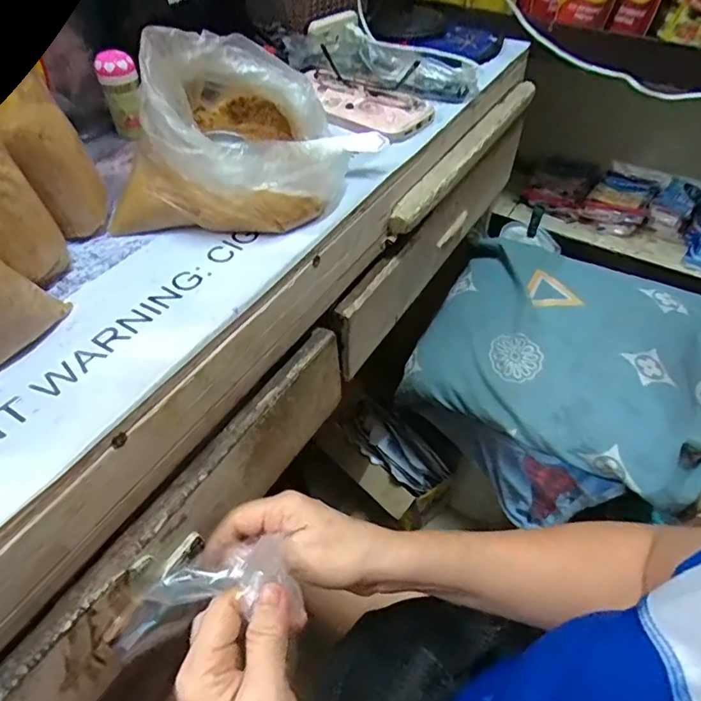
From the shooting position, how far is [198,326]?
0.34m

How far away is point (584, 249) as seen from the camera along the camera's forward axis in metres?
0.84

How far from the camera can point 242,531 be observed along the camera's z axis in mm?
350

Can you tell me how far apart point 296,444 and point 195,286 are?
17.8cm

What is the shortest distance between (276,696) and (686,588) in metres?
0.20

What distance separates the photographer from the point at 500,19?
67.1 centimetres

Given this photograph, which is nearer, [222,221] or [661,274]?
[222,221]

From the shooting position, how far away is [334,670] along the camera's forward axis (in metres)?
0.42

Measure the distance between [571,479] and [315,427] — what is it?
0.38 m

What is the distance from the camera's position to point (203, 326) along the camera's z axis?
1.112ft

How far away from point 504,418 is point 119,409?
0.49m

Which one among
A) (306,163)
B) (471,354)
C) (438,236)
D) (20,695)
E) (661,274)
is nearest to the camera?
(20,695)

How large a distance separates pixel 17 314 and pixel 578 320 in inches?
25.68

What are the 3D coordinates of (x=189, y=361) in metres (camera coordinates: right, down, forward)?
(-0.103, 0.007, 0.325)

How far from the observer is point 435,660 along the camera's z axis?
424 millimetres

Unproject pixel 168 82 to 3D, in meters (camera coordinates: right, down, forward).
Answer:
(-0.132, -0.194, 0.366)

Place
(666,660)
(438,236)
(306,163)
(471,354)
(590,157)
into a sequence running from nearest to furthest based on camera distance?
1. (666,660)
2. (306,163)
3. (438,236)
4. (471,354)
5. (590,157)

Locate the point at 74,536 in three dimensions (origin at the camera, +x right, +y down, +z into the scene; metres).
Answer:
(-0.160, 0.108, 0.293)

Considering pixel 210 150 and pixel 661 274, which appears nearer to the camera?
pixel 210 150

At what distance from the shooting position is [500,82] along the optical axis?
641mm

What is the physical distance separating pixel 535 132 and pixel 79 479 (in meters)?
0.98

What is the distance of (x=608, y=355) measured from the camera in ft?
2.16

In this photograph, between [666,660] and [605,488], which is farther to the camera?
[605,488]
